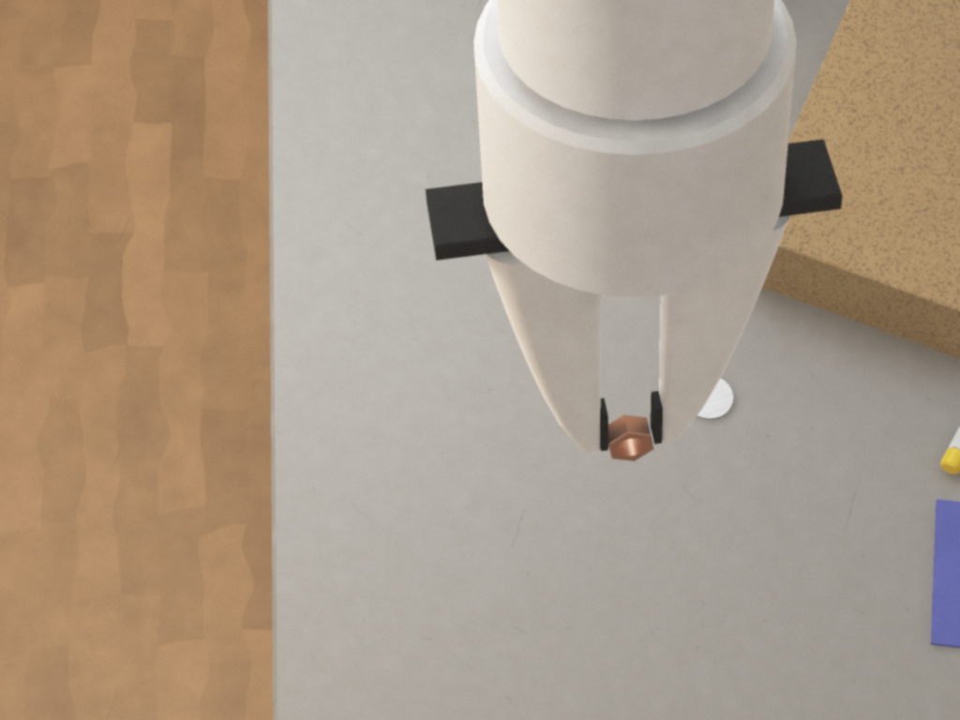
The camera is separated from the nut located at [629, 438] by 65.2 centimetres.
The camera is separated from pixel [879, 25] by 107.2 centimetres.
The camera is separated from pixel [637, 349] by 103.9 centimetres.
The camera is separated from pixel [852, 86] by 105.6 centimetres.
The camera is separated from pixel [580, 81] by 50.7 centimetres.
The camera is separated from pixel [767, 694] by 95.9 centimetres.
